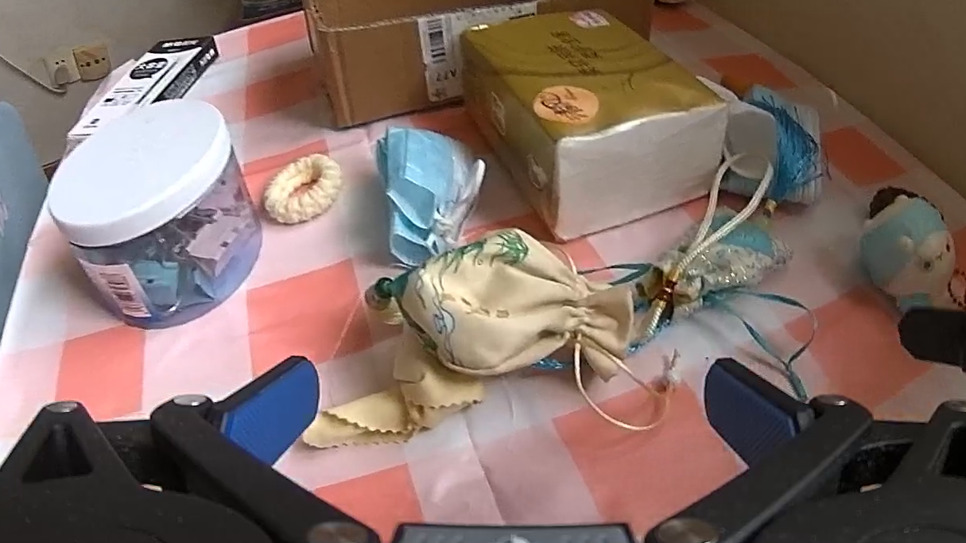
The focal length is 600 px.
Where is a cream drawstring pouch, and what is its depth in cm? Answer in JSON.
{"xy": [499, 304], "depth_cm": 20.6}
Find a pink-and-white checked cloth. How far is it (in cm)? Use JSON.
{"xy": [529, 454], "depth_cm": 20.2}
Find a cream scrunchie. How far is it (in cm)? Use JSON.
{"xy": [304, 188], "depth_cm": 32.0}
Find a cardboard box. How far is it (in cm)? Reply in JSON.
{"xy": [410, 56], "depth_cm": 34.5}
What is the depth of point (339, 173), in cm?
31.5
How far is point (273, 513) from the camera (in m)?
0.063
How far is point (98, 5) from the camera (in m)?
1.035
